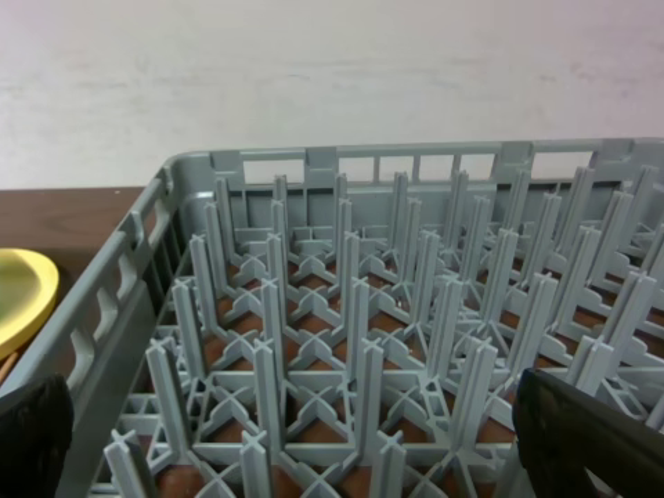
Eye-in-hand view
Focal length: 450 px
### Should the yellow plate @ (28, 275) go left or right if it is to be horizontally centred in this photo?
Right

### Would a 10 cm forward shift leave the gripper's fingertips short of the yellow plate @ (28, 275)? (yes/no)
Yes

